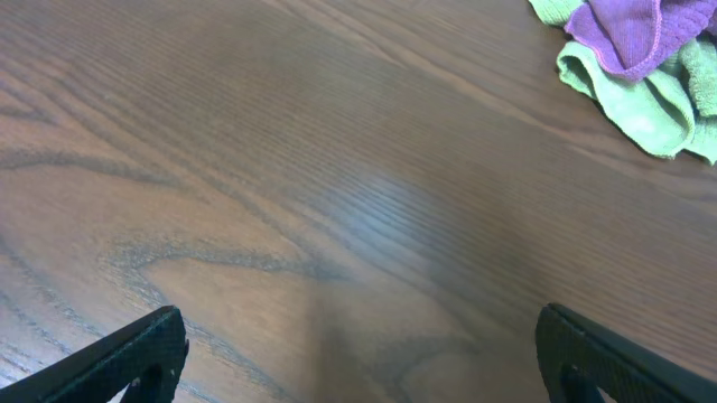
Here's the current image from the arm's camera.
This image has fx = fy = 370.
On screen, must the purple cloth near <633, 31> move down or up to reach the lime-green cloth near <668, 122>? down
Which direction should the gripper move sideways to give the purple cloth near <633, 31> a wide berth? left
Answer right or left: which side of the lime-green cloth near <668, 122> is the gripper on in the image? left
